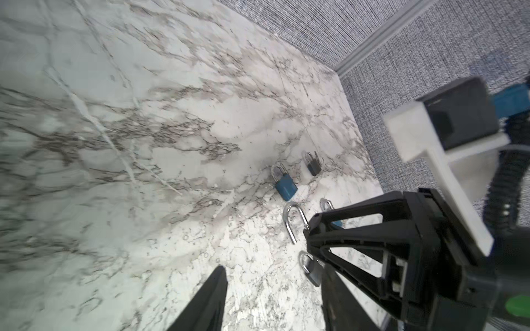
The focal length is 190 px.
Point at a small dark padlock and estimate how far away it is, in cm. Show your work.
Pixel: (312, 161)
Endpoints: (308, 152), (318, 174)
Span in pixels = sqrt((318 - 308)**2 + (174 - 152)**2) = 24 px
Real span ~ 5.1 cm
Distance from the camera = focal length * real span / span in pixels = 190 * 5.1 / 24 = 40.4 cm
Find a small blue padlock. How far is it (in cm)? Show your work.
Pixel: (286, 186)
Endpoints: (273, 166), (292, 196)
Span in pixels = sqrt((292 - 273)**2 + (196 - 166)**2) = 36 px
Real span ~ 6.2 cm
Distance from the camera = focal length * real span / span in pixels = 190 * 6.2 / 36 = 32.7 cm
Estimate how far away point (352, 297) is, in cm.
7.1
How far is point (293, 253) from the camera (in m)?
0.303
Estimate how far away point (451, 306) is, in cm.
10.1
